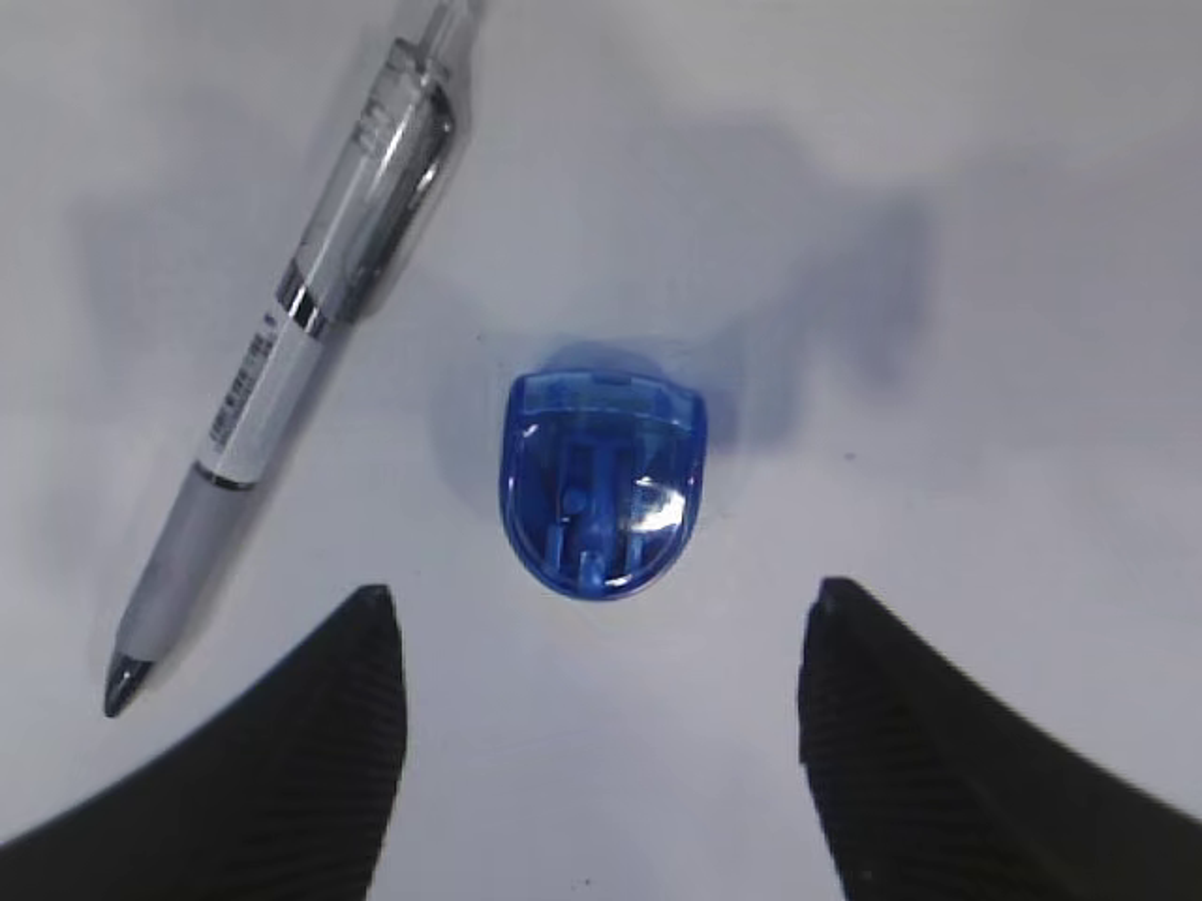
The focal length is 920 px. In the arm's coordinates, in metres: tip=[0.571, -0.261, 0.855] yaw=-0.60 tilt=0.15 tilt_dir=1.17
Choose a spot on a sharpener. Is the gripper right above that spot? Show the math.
Sharpener: pixel (601, 481)
Spot straight below the gripper: (597, 488)
Error right in the image ≈ 0.001 m
Error up in the image ≈ 0.001 m
Image right, in the arm's axes = (cos(yaw), sin(yaw)) = (cos(-0.60), sin(-0.60)) = (0.825, -0.565)
Image up, in the arm's axes = (-sin(yaw), cos(yaw)) = (0.565, 0.825)
Move = error right × image right + error up × image up = 0.001 × (0.825, -0.565) + 0.001 × (0.565, 0.825) = (0.001, 0.000) m
Goal = tip + move = (0.571, -0.261) + (0.001, 0.000) = (0.572, -0.261) m
Length of the move = √(0.001² + 0.000²) = 0.001 m
Lined up (within 0.02 m)? 0.001 < 0.02, so yes
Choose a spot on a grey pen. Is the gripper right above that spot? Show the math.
Grey pen: pixel (303, 359)
Spot straight below the gripper: (597, 488)
Error right in the image ≈ -0.053 m
Error up in the image ≈ 0.021 m
Image right, in the arm's axes = (cos(yaw), sin(yaw)) = (cos(-0.60), sin(-0.60)) = (0.825, -0.565)
Image up, in the arm's axes = (-sin(yaw), cos(yaw)) = (0.565, 0.825)
Move = error right × image right + error up × image up = -0.053 × (0.825, -0.565) + 0.021 × (0.565, 0.825) = (-0.032, 0.047) m
Goal = tip + move = (0.571, -0.261) + (-0.032, 0.047) = (0.539, -0.214) m
Length of the move = √((-0.032)² + 0.047²) = 0.057 m
Lined up (within 0.02 m)? 0.057 ≥ 0.02, so no
